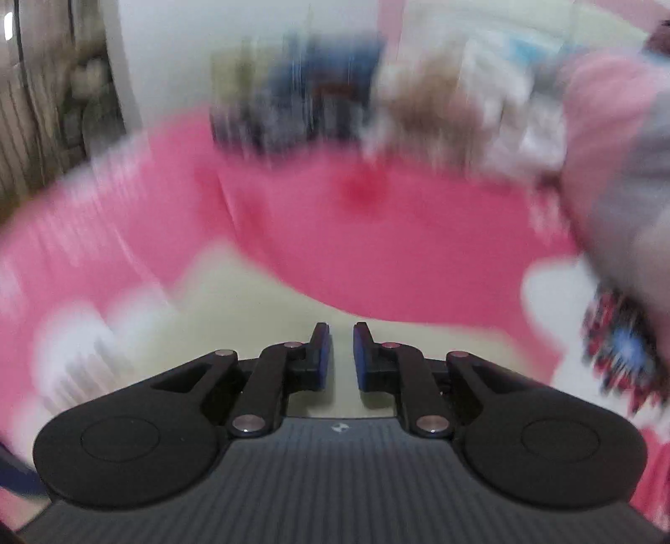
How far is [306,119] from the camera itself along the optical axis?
1.388 ft

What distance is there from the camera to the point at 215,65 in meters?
1.30

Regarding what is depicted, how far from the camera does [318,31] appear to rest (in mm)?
1205

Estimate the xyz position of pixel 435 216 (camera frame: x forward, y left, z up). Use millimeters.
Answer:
(322, -98, 49)

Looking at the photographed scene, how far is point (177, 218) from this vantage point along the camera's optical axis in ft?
1.13

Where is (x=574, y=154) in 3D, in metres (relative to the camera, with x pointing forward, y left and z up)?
(0.270, -0.263, 0.122)

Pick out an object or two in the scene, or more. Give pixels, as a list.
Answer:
- cream garment [251, 301]

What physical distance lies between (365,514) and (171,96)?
168.7 cm

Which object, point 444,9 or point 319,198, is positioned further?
point 444,9

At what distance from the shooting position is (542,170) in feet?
1.11

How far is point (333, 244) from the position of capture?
296 mm

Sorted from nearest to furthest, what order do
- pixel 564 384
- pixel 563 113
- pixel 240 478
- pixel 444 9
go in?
1. pixel 240 478
2. pixel 564 384
3. pixel 563 113
4. pixel 444 9

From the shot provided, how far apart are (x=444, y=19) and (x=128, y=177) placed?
1.10 metres

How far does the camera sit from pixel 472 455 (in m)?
0.05

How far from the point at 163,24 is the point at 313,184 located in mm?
1422

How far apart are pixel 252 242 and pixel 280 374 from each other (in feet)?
0.79

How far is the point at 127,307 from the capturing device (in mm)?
240

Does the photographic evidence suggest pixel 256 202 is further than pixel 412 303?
Yes
